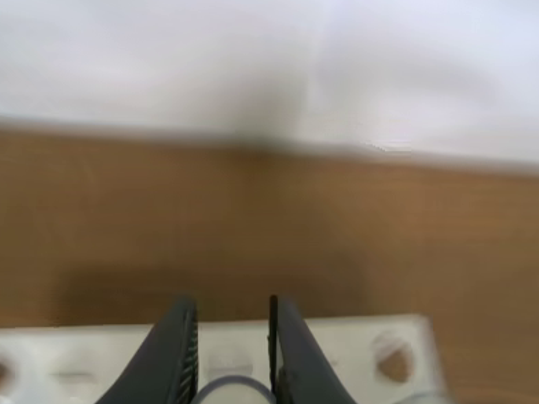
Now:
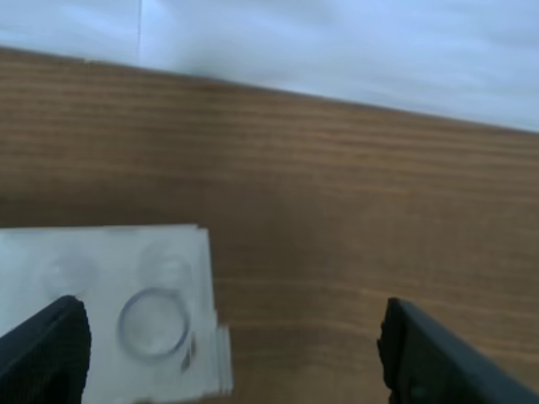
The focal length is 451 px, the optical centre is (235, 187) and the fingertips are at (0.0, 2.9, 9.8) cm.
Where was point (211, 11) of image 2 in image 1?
[376, 96]
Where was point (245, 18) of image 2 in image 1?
[408, 99]
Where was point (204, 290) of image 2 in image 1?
[435, 376]
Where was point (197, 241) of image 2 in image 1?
[420, 329]
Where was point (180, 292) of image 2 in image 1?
[414, 378]
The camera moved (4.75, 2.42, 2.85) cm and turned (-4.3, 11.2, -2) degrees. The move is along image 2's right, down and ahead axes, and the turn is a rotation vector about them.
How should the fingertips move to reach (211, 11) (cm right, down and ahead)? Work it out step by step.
Same point in image 1: (376, 96)
Lens distortion: small
With the camera's turn undone = (376, 96) rotated by (4.3, -11.2, 2) degrees = (289, 68)
Shift in x = 289 - 211 = 78 px
Pixels from centre = 289 - 235 = 54 px
Depth = (focal length * move right - pixels from centre * move ahead) / shift = (451 * 4.75 - 54 * 2.85) / 78 = (2142.25 - 153.9) / 78 = 1988.35 / 78 = 25.5 cm
Right of the camera = (x - centre x) * depth / focal length = (211 - 235) * 25.5 / 451 = -1.4 cm
Down from the camera = (y - centre y) * depth / focal length = (11 - 187) * 25.5 / 451 = -10.0 cm
From the fingertips = (right, down, depth) - fingertips = (-1.4, -10.0, 25.5) - (0.0, 2.9, 9.8) = (-1.4, -12.9, 15.7) cm
Between the fingers? no
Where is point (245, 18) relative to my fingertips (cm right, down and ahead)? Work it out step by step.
Same point in image 1: (408, 99)
Lens distortion: small
With the camera's turn undone = (408, 99) rotated by (4.3, -11.2, 2) degrees = (318, 73)
Shift in x = 318 - 245 = 73 px
Pixels from centre = 318 - 235 = 83 px
Depth = (focal length * move right - pixels from centre * move ahead) / shift = (451 * 4.75 - 83 * 2.85) / 73 = (2142.25 - 236.55) / 73 = 1905.7 / 73 = 26.1 cm
Right of the camera = (x - centre x) * depth / focal length = (245 - 235) * 26.1 / 451 = 0.6 cm
Down from the camera = (y - centre y) * depth / focal length = (18 - 187) * 26.1 / 451 = -9.8 cm
From the fingertips = (right, down, depth) - fingertips = (0.6, -9.8, 26.1) - (0.0, 2.9, 9.8) = (0.6, -12.7, 16.3) cm
Between the fingers? no
